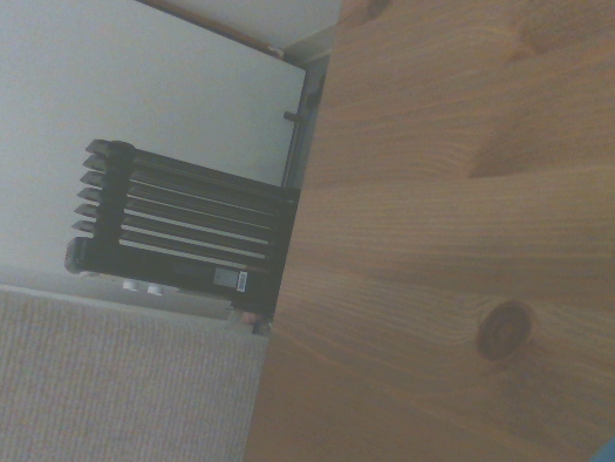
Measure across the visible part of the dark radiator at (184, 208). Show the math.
Actual span ≈ 29.7 cm
Opposite edges: (168, 285), (194, 165)
Span in pixels = √((194 − 168)² + (285 − 165)²) = 123 px
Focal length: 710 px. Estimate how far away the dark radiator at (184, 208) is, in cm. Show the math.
Distance = focal length × actual span ÷ span in pixels = 710 × 29.7 ÷ 123 = 171.4 cm
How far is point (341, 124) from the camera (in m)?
0.388
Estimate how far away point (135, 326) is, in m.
0.409
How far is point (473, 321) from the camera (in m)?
0.267
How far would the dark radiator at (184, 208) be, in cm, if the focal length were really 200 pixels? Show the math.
Distance = focal length × actual span ÷ span in pixels = 200 × 29.7 ÷ 123 = 48.3 cm
